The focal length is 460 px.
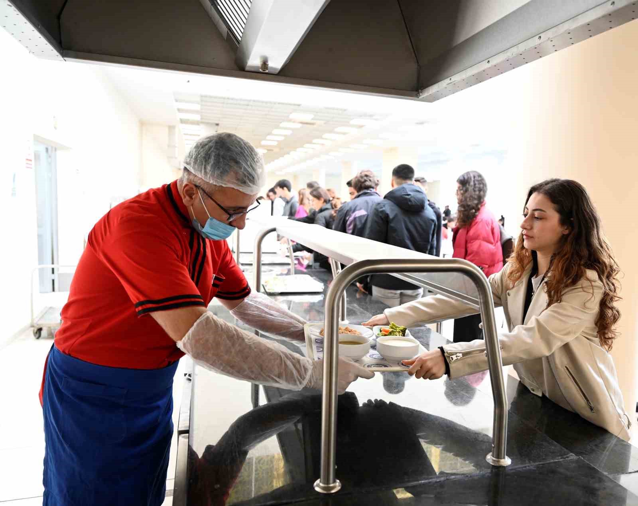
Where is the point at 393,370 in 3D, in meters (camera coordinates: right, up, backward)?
(0.17, -0.27, -1.07)

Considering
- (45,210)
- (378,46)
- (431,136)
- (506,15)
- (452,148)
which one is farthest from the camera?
(452,148)

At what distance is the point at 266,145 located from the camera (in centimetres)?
1420

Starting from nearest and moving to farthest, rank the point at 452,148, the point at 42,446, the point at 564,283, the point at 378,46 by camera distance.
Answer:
the point at 564,283, the point at 378,46, the point at 42,446, the point at 452,148

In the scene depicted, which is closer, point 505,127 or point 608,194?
point 608,194

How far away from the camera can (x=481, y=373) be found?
143 cm

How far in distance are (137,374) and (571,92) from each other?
306 cm

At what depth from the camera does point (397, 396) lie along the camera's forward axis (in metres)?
1.25

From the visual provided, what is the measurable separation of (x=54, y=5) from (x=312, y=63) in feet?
2.32

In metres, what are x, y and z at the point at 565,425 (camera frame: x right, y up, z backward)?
(0.61, -0.43, -1.14)

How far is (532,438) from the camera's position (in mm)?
1033

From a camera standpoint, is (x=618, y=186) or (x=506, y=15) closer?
(x=506, y=15)

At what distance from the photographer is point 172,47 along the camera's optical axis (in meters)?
1.31

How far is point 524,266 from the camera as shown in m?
1.45

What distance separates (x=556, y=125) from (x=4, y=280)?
14.5 feet

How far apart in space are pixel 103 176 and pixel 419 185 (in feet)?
16.1

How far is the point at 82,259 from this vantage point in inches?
44.9

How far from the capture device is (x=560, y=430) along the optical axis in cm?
111

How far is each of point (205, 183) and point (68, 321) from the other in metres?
0.48

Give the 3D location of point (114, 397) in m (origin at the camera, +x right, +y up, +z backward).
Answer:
(-0.50, -0.35, -1.12)

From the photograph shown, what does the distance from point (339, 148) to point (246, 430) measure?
12.5 m

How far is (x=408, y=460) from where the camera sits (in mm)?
938

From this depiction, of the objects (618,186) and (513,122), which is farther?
(513,122)
